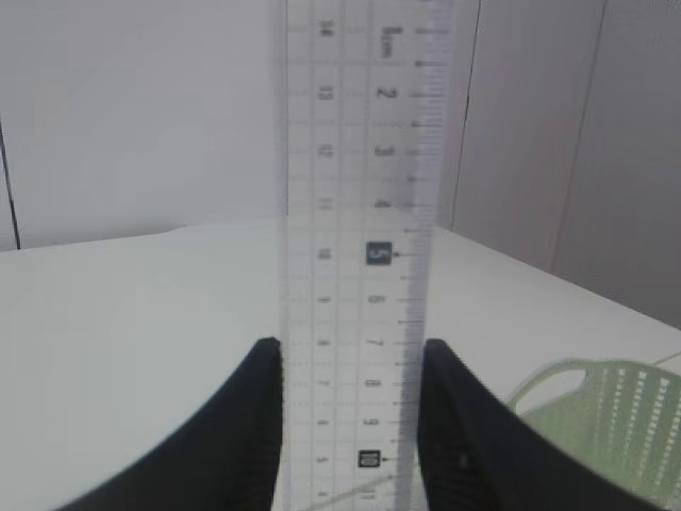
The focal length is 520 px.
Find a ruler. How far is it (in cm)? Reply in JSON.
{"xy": [365, 63], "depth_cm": 8.9}
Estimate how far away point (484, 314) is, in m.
0.595
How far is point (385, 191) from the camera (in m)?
0.097
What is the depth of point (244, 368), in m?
0.101
